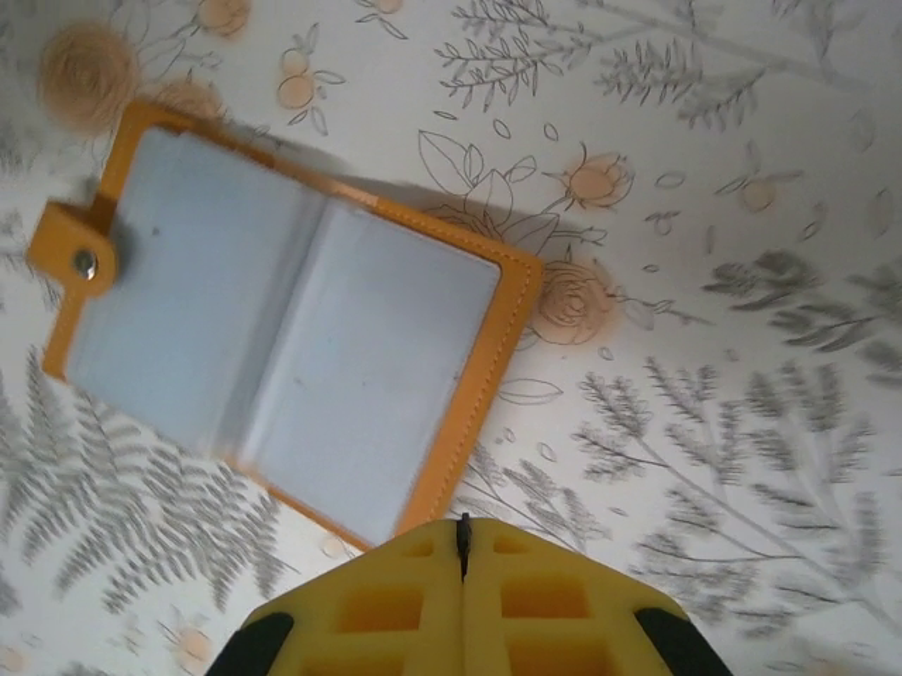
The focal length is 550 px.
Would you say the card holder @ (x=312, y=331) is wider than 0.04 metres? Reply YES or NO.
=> YES
